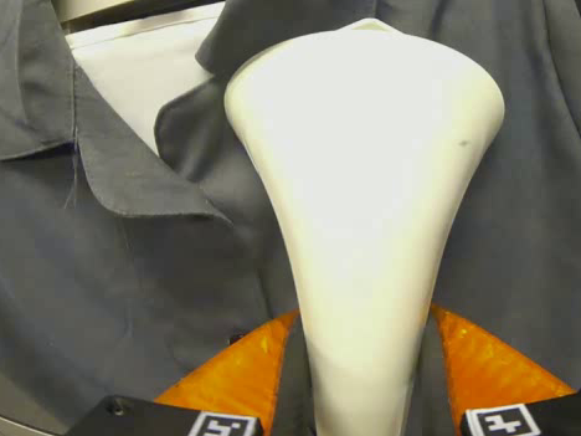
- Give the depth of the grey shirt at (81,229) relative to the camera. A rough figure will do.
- 200 mm
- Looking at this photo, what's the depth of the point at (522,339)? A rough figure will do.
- 196 mm
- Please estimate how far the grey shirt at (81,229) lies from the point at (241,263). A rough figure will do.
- 94 mm
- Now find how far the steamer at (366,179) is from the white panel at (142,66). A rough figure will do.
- 122 mm
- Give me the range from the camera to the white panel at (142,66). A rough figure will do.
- 164 mm
